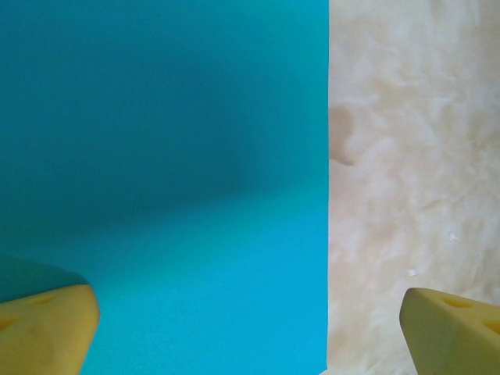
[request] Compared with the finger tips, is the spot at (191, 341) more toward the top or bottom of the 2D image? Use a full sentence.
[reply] The spot at (191, 341) is closer to the bottom edge than the finger tips.
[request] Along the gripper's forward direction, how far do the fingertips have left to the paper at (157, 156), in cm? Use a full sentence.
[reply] Along where the gripper points, the separation between its tips and the paper at (157, 156) is 2 cm.
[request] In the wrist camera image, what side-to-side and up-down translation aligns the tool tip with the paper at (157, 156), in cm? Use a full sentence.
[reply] In the plane at right angles to the fingers, the tool must move to align with the paper at (157, 156) by 3 cm left and 4 cm up.
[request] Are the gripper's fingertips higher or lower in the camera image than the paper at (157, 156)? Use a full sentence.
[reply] The gripper's fingertips are lower in the camera image.
